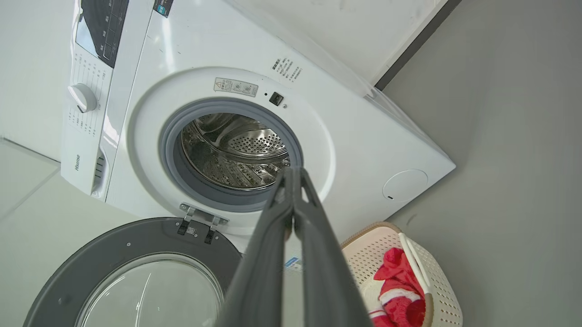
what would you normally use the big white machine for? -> washing clothes
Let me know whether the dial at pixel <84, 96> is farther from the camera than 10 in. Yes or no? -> Yes
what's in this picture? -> a tilted view of a white front-loading washing machine with its door open, next to a light-coloured basket with red and white fabric in it, with a dark gripper in front.
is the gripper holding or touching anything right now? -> no, it doesn't look like it's holding anything.
